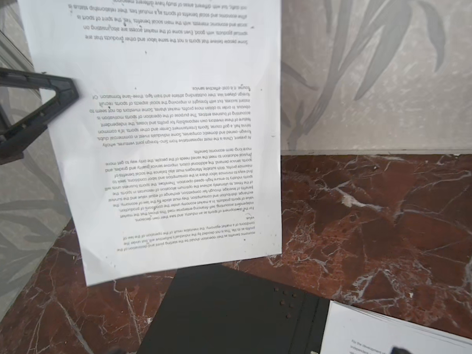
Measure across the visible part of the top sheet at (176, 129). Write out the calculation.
Real size: about 21.0 cm
Edges: (49, 129), (279, 129)
Size in the image = 279 - 49 = 230 px
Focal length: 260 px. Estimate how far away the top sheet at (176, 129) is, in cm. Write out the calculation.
Distance = focal length * real size / size in the image = 260 * 21.0 / 230 = 23.7 cm
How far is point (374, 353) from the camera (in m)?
0.326
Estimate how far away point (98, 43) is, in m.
0.219
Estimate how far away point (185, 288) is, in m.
0.460
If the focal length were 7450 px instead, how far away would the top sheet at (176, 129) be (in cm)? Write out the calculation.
Distance = focal length * real size / size in the image = 7450 * 21.0 / 230 = 680.2 cm
